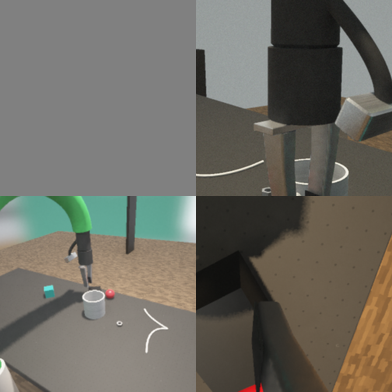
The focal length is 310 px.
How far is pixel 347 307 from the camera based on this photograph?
0.223 metres

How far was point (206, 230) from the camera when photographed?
17.9 cm

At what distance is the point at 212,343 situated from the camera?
6.09 inches

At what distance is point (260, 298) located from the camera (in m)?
0.182

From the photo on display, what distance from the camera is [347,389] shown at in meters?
1.558

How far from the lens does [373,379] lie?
1.554m

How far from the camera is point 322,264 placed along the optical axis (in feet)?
0.669

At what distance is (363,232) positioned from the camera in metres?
0.199
